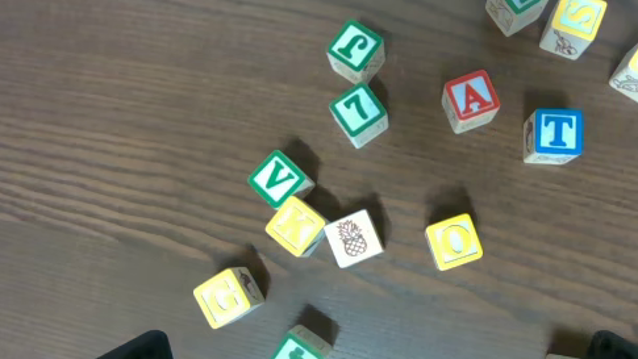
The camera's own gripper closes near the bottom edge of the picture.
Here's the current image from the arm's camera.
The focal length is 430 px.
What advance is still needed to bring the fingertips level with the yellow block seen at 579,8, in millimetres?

245 millimetres.

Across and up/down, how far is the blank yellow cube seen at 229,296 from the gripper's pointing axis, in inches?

Left 3.7 inches; down 4.1 inches.

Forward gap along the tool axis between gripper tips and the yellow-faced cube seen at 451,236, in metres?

0.168 metres.

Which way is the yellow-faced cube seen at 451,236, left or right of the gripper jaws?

Right.

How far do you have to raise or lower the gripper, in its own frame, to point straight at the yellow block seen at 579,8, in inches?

Up 2.6 inches.

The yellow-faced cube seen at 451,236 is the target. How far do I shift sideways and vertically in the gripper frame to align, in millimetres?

Right 50 millimetres; down 66 millimetres.

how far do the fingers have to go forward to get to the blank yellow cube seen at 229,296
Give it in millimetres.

155 millimetres.

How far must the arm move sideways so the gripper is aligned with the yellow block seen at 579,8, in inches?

Right 5.5 inches.

